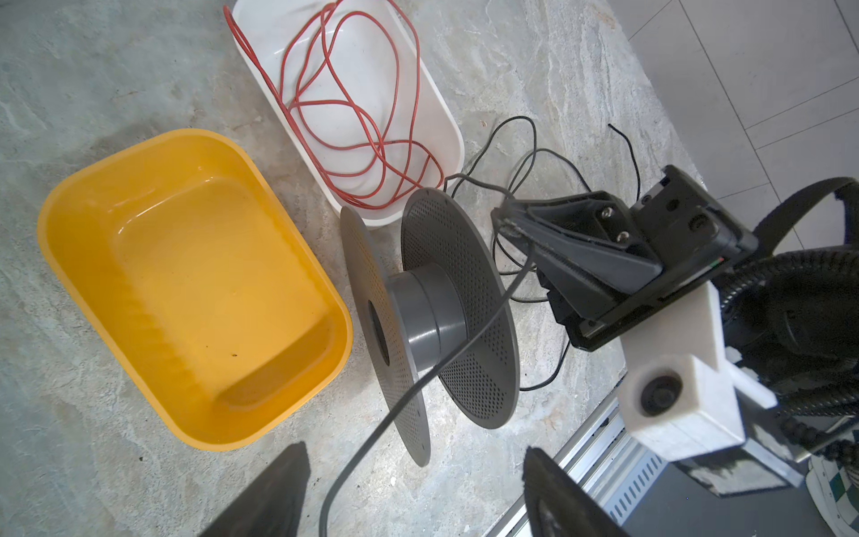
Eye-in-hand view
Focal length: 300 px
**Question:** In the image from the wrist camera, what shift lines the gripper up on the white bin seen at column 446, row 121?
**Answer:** Right 4.0 cm and up 9.1 cm

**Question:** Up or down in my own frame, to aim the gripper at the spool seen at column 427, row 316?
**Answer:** Down

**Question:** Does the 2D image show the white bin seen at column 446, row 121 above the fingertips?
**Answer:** Yes

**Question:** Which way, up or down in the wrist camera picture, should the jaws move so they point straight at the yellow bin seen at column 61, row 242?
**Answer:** Up

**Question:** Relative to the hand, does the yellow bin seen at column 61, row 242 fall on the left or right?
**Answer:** Left

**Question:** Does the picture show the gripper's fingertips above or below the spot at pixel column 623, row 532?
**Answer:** Above

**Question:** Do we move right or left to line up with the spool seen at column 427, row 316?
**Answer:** Right

